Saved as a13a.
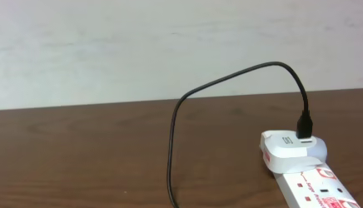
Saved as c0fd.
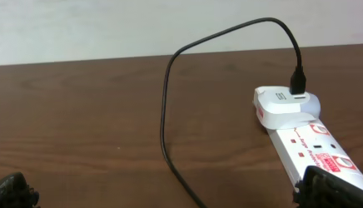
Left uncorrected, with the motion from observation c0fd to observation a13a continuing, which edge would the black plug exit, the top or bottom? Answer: bottom
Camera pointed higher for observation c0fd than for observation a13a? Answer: no
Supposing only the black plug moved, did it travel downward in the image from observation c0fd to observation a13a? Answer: yes
